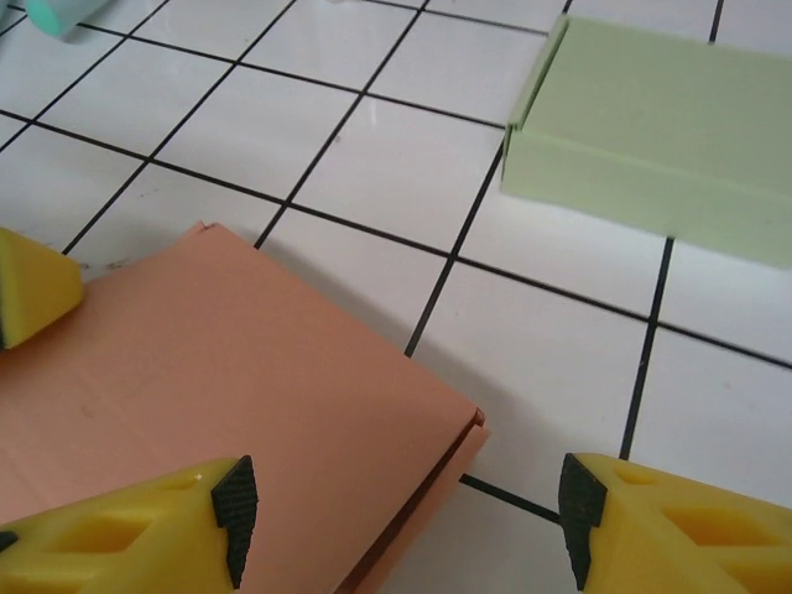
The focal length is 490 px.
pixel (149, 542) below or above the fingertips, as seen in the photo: Below
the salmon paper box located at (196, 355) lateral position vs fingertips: Left: 7.6 cm
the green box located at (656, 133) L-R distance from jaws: Right: 12.1 cm
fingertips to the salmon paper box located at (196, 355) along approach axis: 8.4 cm
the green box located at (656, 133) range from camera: 23.0 cm
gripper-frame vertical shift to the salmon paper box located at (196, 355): Down: 2.6 cm
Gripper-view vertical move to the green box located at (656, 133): Up
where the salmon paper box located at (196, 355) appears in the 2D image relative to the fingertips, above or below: Above
